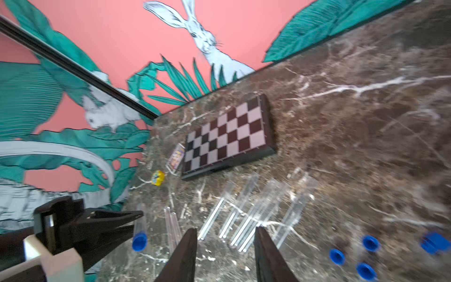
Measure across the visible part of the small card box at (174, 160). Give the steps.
Actual size ≈ 9.0 cm
Opposite edges: (169, 170), (182, 145)
Size in the image = √((182 − 169)² + (170 − 145)²) = 28 px
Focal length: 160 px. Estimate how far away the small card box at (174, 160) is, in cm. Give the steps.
Depth = focal length × actual size / size in the image = 160 × 9.0 / 28 = 51.4 cm
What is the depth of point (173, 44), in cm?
48.9
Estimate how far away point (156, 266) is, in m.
0.425
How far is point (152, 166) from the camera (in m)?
0.655
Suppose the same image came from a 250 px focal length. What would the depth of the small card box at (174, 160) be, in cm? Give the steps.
Depth = focal length × actual size / size in the image = 250 × 9.0 / 28 = 80.4 cm
